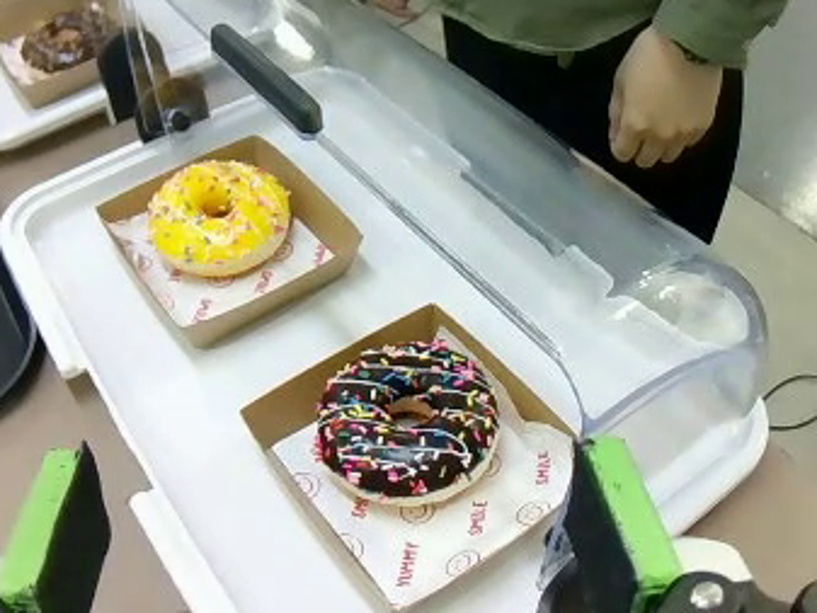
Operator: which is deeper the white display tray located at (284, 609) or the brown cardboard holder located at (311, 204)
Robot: The brown cardboard holder.
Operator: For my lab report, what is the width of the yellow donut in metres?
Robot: 0.092 m.
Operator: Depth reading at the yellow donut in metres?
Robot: 0.580 m.
